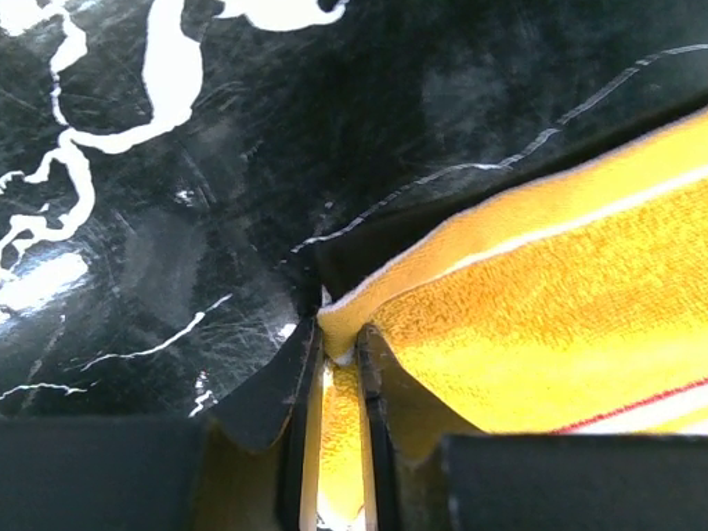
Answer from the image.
Q1. Tell which is farther away: the spot at 663,365 or the spot at 132,174. Tell me briefly.
A1. Looks like the spot at 663,365.

Q2. the depth at the spot at 535,386? Round it. Tell me briefly.
A2. Close to 16 cm.

Q3. What's the range from the camera to the spot at 168,282? Round it. Tell me briefly.
A3. Roughly 14 cm from the viewpoint.

